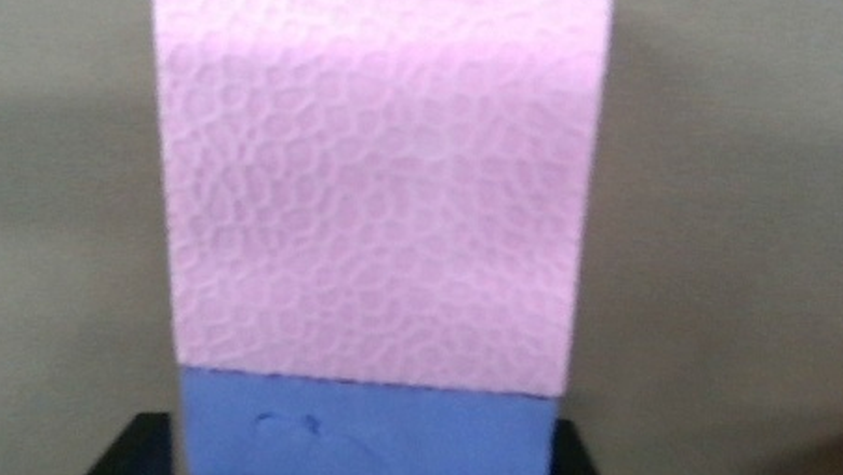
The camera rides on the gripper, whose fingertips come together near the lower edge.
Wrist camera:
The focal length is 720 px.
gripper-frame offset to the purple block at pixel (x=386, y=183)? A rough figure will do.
right by 8mm / up by 68mm / back by 56mm
